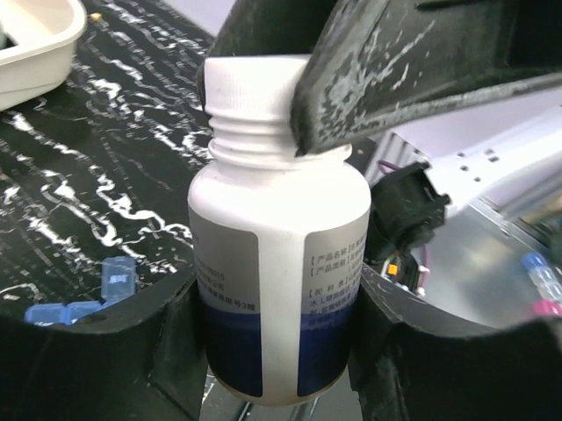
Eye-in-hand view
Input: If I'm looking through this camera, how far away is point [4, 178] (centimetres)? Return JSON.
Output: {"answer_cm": 36.1}
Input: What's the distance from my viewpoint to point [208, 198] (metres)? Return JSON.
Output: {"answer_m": 0.081}
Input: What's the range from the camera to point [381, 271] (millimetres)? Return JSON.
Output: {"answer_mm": 490}
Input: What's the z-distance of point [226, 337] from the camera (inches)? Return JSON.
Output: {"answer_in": 3.7}
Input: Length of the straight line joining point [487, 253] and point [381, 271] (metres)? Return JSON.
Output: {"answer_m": 0.254}
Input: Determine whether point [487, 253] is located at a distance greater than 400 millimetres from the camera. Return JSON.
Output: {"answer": true}
